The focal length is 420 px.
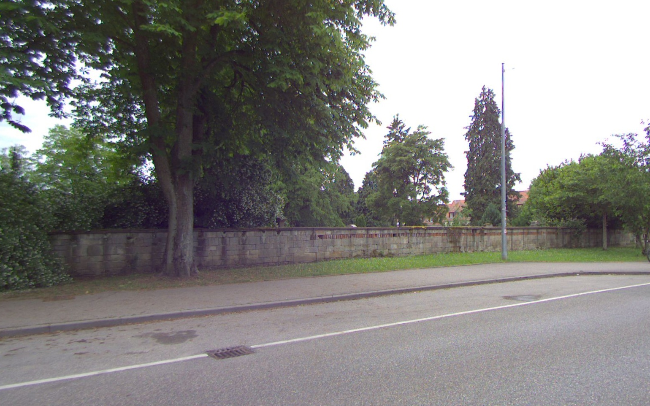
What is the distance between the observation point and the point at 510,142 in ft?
181

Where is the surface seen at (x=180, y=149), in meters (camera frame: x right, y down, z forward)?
(-4.17, -1.49, 12.09)

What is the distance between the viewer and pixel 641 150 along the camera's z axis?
20262 millimetres

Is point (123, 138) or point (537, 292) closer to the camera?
point (537, 292)

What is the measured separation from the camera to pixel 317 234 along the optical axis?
16.4 meters

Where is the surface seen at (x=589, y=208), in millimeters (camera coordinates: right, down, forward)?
(18426, 359, 28688)

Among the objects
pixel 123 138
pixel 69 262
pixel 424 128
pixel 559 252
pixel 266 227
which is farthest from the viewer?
pixel 424 128

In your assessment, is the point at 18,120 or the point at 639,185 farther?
the point at 639,185

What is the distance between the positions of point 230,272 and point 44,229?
17.3 feet

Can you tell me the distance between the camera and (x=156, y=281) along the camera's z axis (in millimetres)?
10632

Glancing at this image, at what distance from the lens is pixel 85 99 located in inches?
595

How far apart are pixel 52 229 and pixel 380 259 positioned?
415 inches

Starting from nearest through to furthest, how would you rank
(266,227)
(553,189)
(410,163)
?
(266,227) < (553,189) < (410,163)

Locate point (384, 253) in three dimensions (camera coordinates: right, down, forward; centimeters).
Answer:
(262, 215, 1808)

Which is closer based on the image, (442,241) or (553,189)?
(442,241)

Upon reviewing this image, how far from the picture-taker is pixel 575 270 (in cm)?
1429

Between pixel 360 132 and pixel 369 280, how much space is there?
207 inches

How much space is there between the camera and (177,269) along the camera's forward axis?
11.6m

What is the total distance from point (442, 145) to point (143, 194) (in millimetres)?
47273

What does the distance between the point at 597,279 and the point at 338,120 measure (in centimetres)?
890

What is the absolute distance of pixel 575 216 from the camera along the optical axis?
2762cm

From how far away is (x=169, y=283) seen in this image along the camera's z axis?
10230 mm

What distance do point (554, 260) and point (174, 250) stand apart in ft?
46.4
